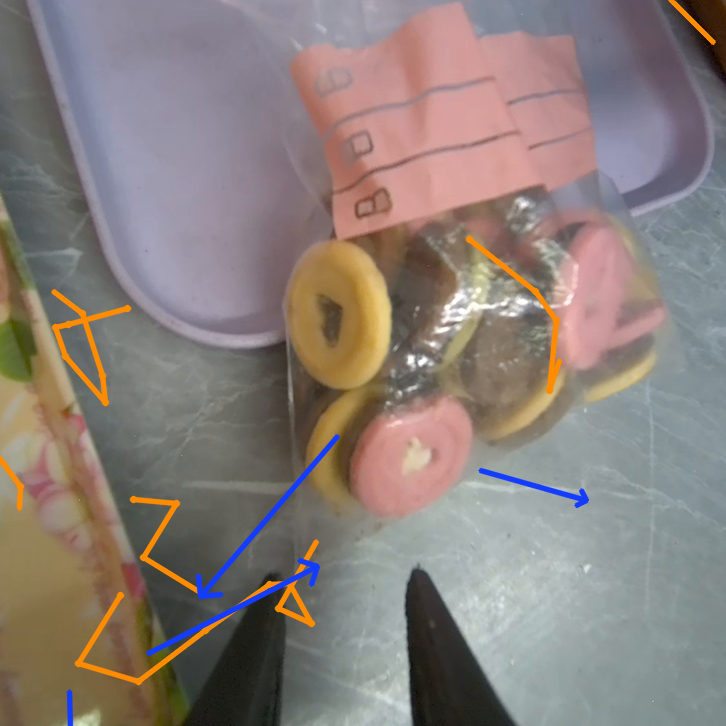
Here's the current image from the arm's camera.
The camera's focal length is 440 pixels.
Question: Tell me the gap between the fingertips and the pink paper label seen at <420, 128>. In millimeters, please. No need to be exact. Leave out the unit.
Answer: 95

